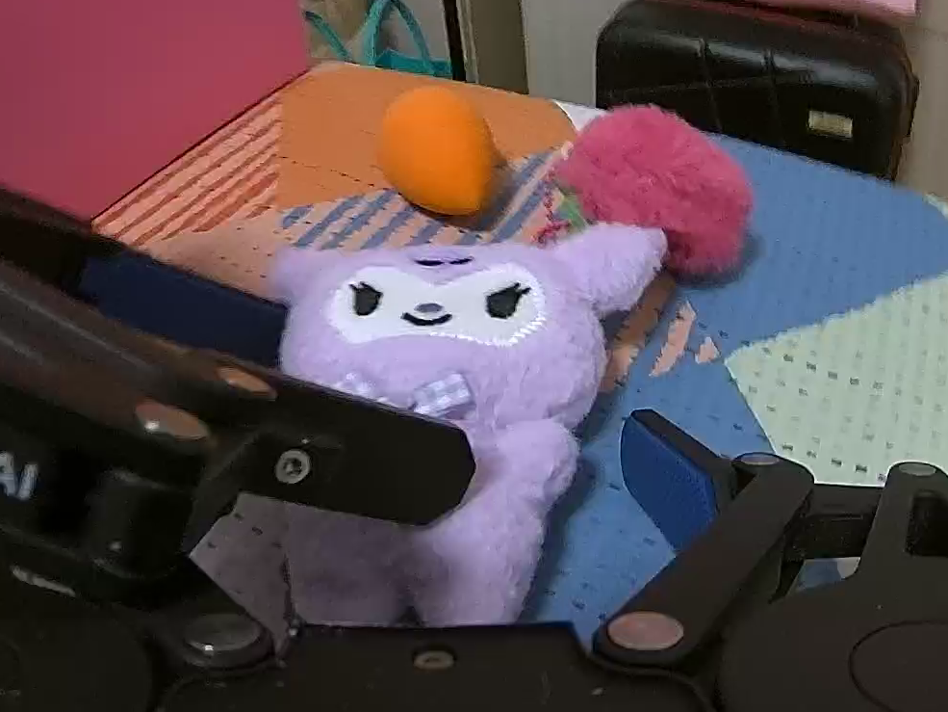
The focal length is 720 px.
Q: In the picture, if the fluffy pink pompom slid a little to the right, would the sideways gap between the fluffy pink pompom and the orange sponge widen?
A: yes
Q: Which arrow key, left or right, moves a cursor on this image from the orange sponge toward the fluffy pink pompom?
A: right
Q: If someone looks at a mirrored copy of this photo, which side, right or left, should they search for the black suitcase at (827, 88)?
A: left
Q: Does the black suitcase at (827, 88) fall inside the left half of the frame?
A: no
